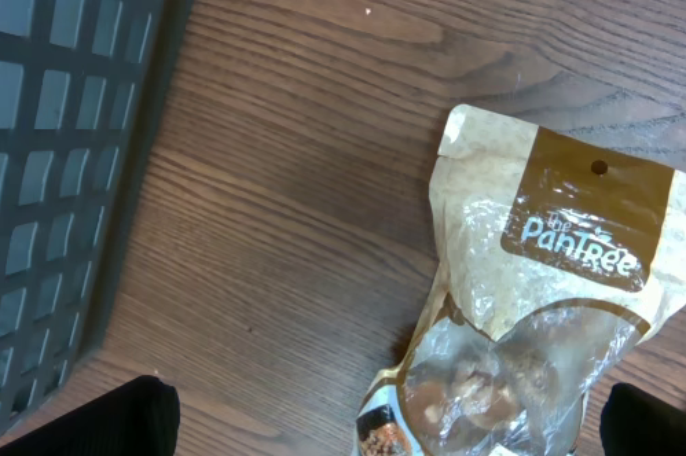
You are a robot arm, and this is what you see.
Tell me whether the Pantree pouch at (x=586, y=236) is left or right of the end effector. right
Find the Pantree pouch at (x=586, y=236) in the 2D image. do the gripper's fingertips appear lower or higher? lower
